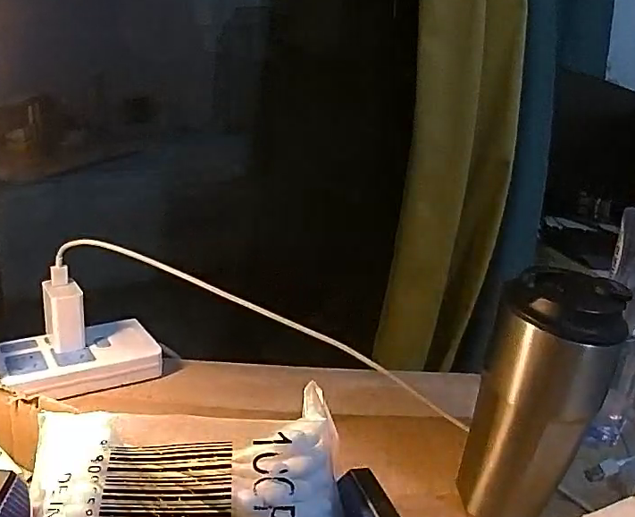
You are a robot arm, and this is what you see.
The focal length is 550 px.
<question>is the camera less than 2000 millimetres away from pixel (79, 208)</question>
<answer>yep</answer>
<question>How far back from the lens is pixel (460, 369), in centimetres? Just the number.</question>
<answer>104.7</answer>
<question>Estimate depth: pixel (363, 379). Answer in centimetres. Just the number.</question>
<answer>51.0</answer>
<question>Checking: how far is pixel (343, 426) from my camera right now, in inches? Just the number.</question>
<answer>17.3</answer>
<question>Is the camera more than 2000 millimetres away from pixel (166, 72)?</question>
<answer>nope</answer>
